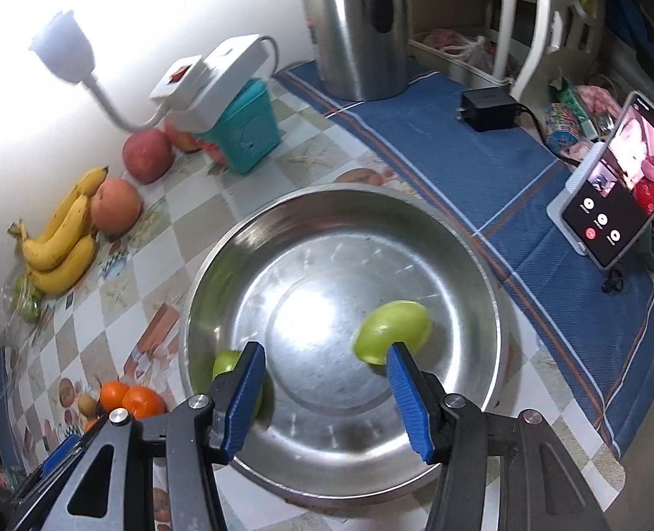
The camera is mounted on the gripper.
Point (511, 224) and point (265, 449): which of them is farther from the lens?
A) point (265, 449) B) point (511, 224)
Answer: B
Camera-to-point (139, 163) range?
A) 285 mm B) 500 mm
Answer: A
Checking: how far is point (98, 160) from my camera right now?
A) 303 mm B) 187 mm
Answer: A
Could you check if point (440, 502) is closer to the camera than 22 mm?
A) Yes B) No
Answer: B
Find the depth of point (394, 141).
A) 572 mm B) 1184 mm C) 2451 mm D) 276 mm
Answer: D
